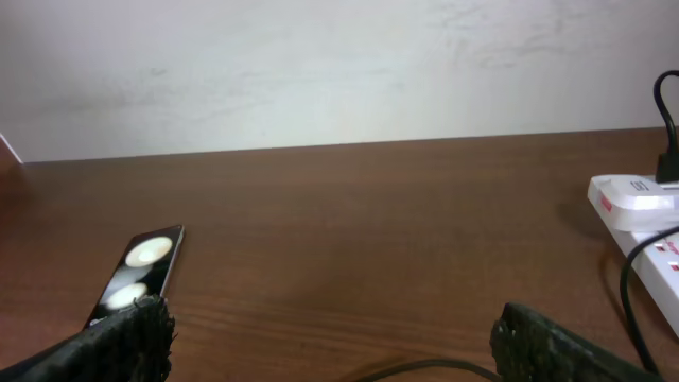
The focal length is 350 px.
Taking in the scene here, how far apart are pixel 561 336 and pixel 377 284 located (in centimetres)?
26.5

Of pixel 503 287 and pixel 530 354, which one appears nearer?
pixel 530 354

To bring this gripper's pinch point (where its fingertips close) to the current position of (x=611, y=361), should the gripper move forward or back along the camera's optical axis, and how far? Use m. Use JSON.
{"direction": "back", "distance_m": 0.032}

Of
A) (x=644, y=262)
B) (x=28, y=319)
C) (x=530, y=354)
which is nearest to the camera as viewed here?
(x=530, y=354)

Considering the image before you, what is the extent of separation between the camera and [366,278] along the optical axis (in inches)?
13.40

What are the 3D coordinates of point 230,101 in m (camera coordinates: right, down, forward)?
(-0.202, -0.170, 0.658)

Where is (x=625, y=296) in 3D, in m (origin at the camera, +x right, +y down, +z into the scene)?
(0.227, 0.084, 0.268)

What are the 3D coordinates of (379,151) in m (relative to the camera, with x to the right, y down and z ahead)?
(0.074, -0.067, 0.598)

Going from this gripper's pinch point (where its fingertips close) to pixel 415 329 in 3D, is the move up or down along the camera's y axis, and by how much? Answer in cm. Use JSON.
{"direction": "down", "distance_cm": 7.9}

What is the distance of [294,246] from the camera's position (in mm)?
401

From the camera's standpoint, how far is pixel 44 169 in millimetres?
804

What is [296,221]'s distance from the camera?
17.66 inches

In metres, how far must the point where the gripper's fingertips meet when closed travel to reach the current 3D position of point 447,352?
0.20

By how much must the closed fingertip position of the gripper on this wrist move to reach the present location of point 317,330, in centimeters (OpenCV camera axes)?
(-1.6, 8.6, 20.0)

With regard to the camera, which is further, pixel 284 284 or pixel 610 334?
pixel 284 284

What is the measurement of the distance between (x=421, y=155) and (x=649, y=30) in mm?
340

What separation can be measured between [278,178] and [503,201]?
333 mm

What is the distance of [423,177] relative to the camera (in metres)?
0.49

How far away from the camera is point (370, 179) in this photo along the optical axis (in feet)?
1.69

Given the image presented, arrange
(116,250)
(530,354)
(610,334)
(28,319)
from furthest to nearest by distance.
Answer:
(116,250) → (28,319) → (610,334) → (530,354)

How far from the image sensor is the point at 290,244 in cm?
40.7

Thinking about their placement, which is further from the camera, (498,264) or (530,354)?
(498,264)

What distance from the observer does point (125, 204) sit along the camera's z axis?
1.886 feet

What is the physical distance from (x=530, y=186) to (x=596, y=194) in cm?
9.3

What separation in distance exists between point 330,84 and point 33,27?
0.61 meters

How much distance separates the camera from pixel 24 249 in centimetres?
49.3

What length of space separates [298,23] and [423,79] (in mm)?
223
